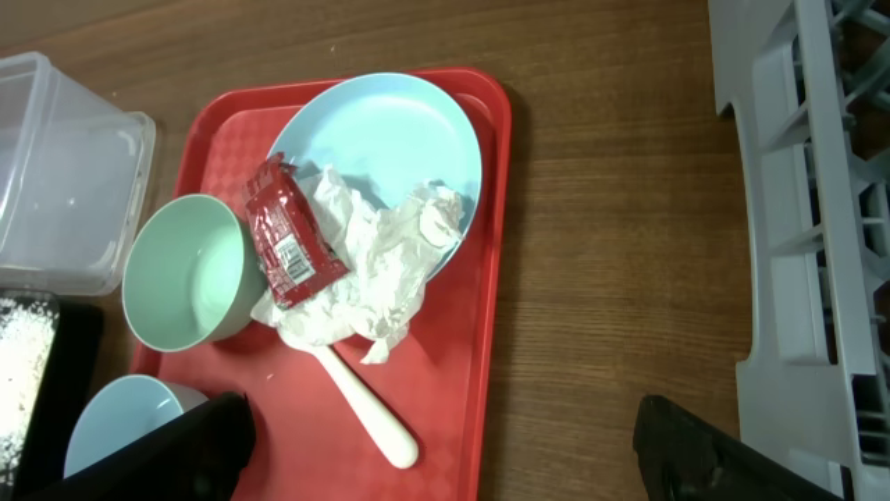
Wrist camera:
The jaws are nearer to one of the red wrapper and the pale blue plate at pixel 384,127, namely the red wrapper.
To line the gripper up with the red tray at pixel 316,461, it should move 9 cm left and 19 cm down.
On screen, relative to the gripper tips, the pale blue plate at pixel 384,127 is higher.
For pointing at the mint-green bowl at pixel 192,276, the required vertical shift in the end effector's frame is down.
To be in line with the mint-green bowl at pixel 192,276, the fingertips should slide 21 cm left.
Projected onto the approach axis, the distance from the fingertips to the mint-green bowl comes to 27 cm.
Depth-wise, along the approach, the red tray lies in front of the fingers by 15 cm.
